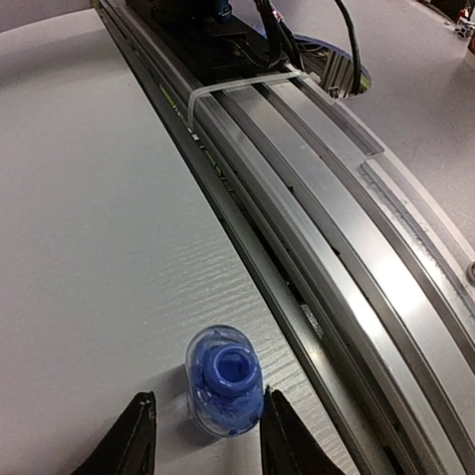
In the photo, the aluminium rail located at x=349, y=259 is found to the right of the gripper.
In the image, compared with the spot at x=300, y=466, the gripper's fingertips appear higher.
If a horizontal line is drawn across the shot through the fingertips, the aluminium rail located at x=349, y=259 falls above it.
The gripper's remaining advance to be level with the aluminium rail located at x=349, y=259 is 0.06 m.
